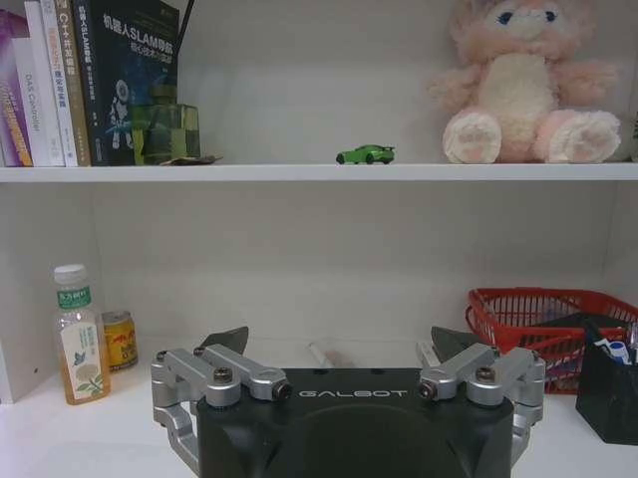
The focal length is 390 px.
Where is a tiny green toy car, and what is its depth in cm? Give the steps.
Pixel: (366, 153)
Edge pixels: (337, 154), (395, 154)
Apparent span = 395 − 337 = 58 px
True span ≈ 7.8 cm
Distance from the camera = focal length × true span / apparent span = 390 × 7.8 / 58 = 52.4 cm
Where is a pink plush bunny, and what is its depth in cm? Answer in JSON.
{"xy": [527, 84], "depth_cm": 52.8}
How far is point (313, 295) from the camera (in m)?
0.76
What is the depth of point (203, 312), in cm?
78.2
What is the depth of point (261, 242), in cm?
74.2
